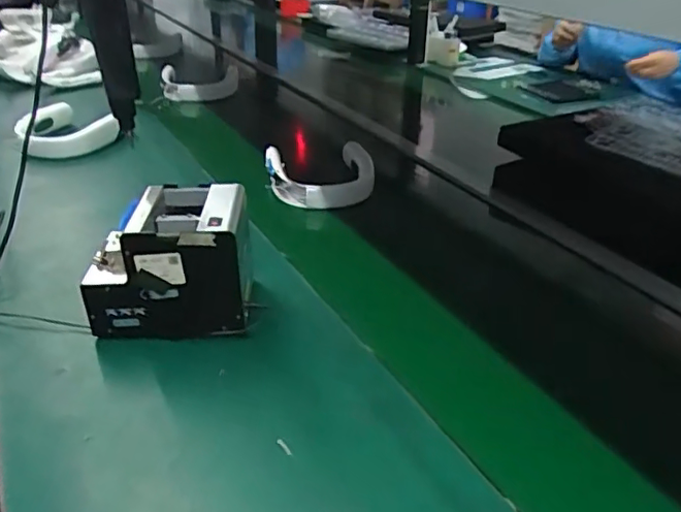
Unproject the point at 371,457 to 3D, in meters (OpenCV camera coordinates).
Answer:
(0.030, 0.192, 0.574)

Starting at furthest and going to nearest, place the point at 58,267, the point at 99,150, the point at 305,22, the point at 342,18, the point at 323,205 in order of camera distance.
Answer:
the point at 305,22 > the point at 342,18 > the point at 99,150 > the point at 323,205 > the point at 58,267

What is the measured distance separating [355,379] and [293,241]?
45.4 cm

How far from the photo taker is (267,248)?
2.952ft

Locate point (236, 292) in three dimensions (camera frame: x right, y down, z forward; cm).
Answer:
(-12.2, 4.3, 70.9)

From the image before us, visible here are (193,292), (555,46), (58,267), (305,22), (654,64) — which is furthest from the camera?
(305,22)

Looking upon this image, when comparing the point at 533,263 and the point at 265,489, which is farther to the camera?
the point at 533,263

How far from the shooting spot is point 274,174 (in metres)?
1.092

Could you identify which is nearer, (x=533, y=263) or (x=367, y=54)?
(x=533, y=263)

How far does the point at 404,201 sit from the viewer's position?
1366 millimetres

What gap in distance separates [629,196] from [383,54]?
3.713 ft

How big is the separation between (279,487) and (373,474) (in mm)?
88

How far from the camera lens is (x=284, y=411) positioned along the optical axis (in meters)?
0.632

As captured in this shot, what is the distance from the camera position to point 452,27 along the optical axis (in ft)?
6.658

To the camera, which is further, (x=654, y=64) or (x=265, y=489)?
(x=654, y=64)

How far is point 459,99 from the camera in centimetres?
180.1

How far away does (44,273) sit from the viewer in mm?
859

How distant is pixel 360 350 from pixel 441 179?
1.953 ft

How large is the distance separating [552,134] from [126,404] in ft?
2.923

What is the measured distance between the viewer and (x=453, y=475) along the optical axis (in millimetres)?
542

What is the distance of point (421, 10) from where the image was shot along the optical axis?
1918 mm

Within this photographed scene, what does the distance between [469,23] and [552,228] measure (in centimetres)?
119.1

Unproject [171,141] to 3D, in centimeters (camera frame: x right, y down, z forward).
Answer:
(-36.4, -24.6, 129.8)
